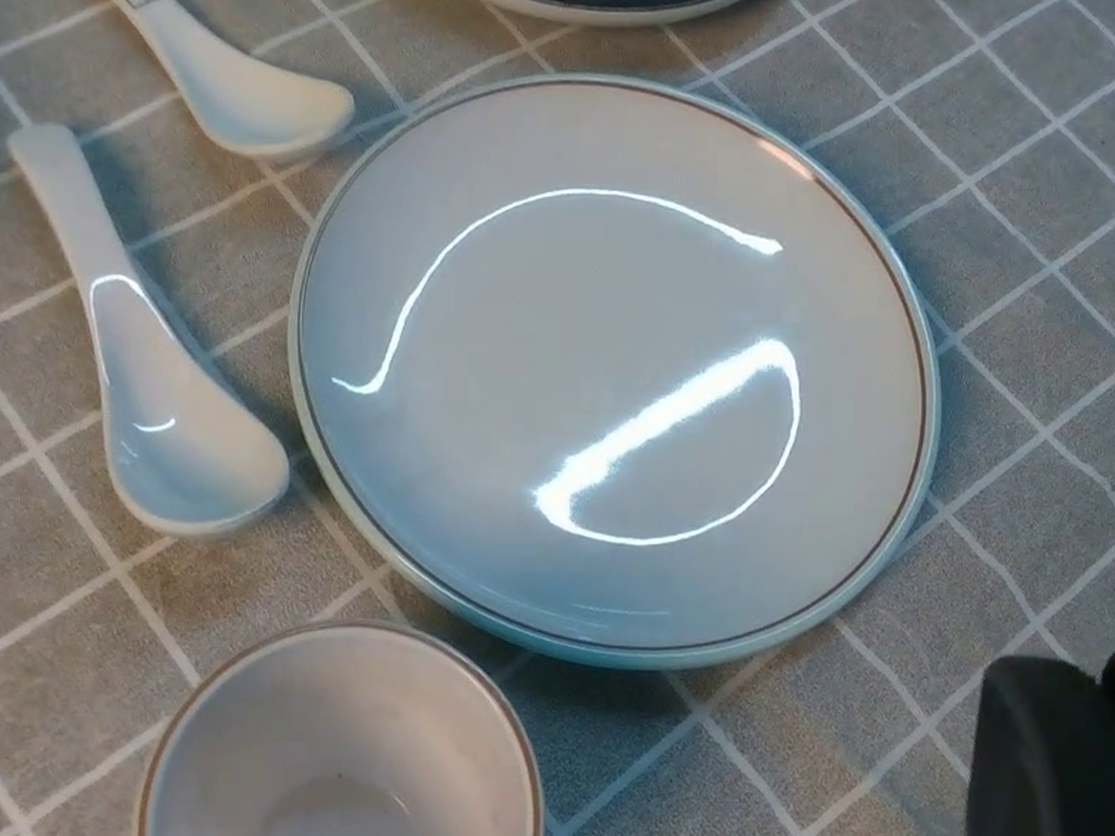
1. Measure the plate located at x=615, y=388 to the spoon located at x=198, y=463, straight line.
They're about 11.5 cm apart.
